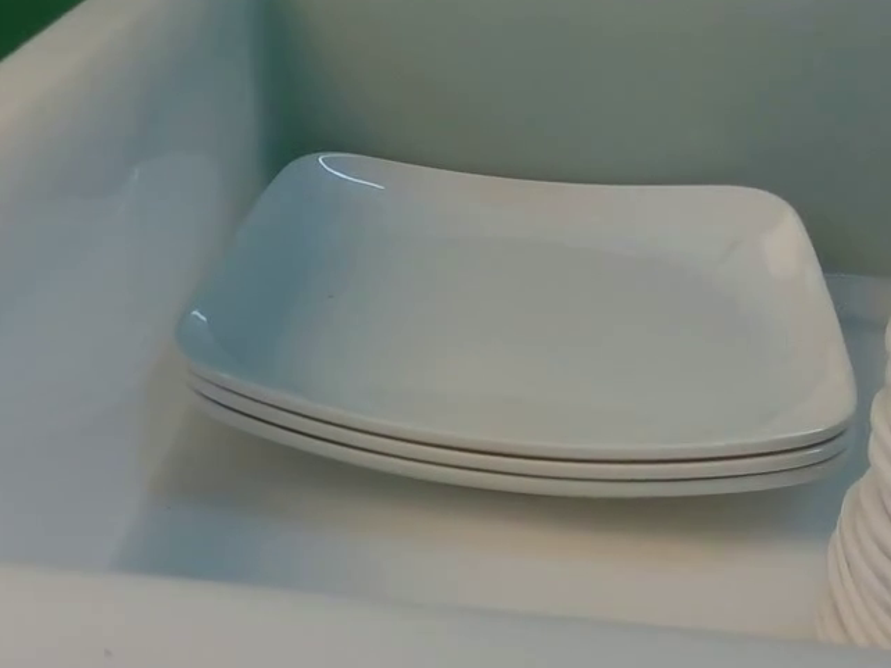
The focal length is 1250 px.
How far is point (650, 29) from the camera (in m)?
0.547
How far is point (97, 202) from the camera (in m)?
0.367
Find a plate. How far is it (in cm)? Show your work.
Position in the image: (453, 310)
Opposite edges: (202, 286), (841, 339)
Size in the image = √((841 − 202)² + (339 − 286)²) = 641 px
Actual size ≈ 23.5 cm
Distance from the camera = focal length × actual size / size in the image = 1250 × 23.5 / 641 = 45.8 cm
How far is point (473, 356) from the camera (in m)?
0.469
